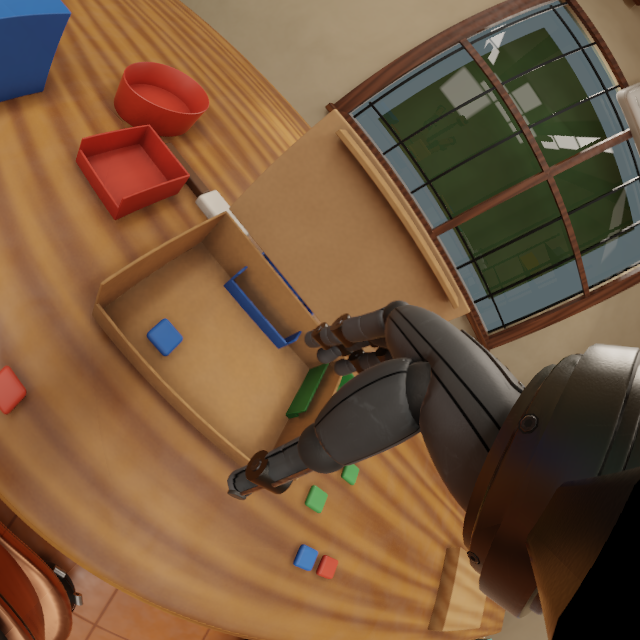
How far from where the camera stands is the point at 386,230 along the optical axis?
24.2 centimetres

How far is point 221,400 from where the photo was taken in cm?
26.4

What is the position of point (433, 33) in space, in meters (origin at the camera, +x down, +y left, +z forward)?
(-1.654, -0.655, 1.017)

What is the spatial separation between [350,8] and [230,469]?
2205 mm

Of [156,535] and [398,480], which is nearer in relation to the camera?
[156,535]

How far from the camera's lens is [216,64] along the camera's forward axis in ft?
1.680

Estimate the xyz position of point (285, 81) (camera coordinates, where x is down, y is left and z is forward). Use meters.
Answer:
(-1.567, 0.227, 1.471)

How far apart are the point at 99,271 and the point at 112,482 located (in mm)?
182

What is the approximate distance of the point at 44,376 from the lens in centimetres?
15.0

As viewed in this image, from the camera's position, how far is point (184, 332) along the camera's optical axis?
0.261 meters

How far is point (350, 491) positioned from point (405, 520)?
0.539ft

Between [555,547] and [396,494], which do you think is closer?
[555,547]

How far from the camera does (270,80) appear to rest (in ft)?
4.880

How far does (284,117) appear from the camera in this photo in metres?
0.653

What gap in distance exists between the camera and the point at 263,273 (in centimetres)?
31.1

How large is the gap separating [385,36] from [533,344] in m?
2.428

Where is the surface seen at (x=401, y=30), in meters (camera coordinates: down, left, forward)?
(-1.694, -0.477, 1.066)

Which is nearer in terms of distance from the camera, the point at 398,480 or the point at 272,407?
the point at 272,407

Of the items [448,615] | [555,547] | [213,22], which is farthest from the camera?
[213,22]

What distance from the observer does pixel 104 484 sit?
0.509 ft

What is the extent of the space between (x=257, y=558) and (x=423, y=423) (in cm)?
26.7

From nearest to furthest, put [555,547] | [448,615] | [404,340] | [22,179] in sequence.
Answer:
[555,547], [404,340], [22,179], [448,615]

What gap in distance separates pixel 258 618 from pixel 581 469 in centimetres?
32.8
